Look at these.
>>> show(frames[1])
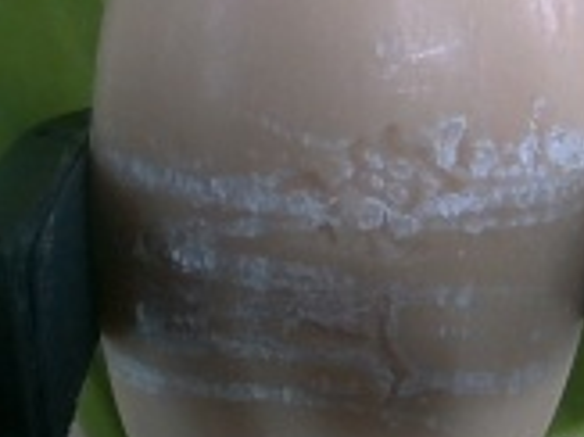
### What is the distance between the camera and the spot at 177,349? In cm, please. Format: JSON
{"result_cm": 8.6}

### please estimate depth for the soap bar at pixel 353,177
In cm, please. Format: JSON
{"result_cm": 7.4}

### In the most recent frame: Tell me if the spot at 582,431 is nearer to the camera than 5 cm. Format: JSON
{"result": false}

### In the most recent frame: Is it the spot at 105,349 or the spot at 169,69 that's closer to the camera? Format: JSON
{"result": "spot at 169,69"}

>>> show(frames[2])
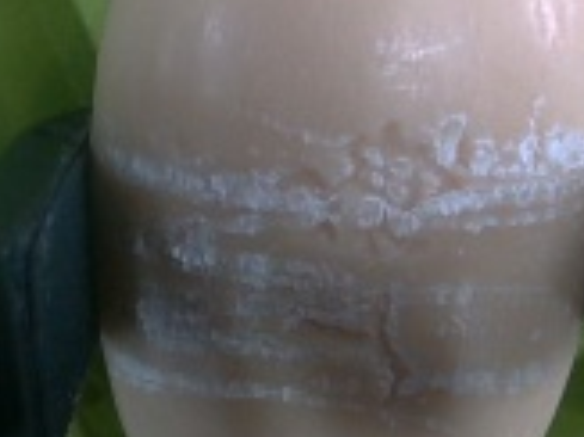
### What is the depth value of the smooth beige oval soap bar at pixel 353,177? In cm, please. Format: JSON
{"result_cm": 7.3}

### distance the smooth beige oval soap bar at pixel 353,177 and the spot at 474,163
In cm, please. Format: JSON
{"result_cm": 1.2}

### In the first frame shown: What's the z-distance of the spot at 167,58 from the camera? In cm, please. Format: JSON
{"result_cm": 7.4}

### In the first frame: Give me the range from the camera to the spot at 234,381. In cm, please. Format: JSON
{"result_cm": 8.5}

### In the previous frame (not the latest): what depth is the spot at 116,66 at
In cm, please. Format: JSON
{"result_cm": 7.9}

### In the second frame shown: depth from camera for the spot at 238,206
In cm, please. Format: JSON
{"result_cm": 7.6}

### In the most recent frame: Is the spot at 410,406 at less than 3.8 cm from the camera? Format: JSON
{"result": false}

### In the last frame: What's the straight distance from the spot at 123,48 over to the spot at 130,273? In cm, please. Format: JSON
{"result_cm": 2.4}

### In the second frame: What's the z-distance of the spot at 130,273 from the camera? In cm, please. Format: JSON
{"result_cm": 8.5}

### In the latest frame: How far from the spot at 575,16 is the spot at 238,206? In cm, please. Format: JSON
{"result_cm": 3.7}

